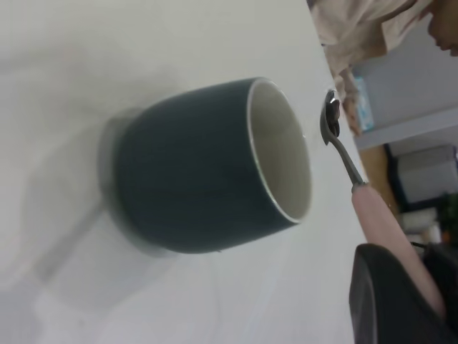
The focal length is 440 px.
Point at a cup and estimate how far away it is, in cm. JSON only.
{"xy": [210, 165], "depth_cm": 20.3}
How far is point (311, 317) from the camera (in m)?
0.436
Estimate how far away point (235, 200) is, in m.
0.205
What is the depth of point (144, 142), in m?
0.226
